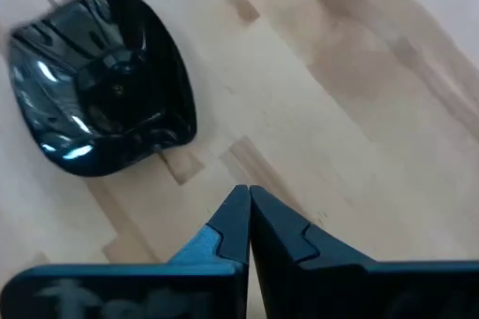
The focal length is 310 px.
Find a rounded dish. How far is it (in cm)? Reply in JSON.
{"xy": [101, 81], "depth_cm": 14.4}
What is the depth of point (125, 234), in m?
0.162
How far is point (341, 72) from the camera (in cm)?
14.8
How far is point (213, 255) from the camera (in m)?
0.060
